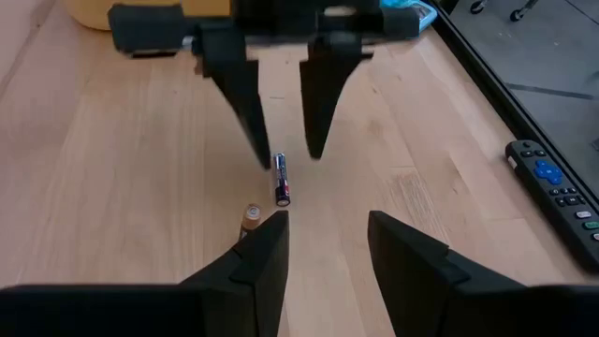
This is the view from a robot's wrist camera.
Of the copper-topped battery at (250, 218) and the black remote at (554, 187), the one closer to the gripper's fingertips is the copper-topped battery.
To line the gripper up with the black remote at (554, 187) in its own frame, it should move 0.225 m right and 0.058 m down.
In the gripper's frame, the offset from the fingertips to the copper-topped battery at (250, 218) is 0.038 m left, 0.026 m down and 0.048 m forward.
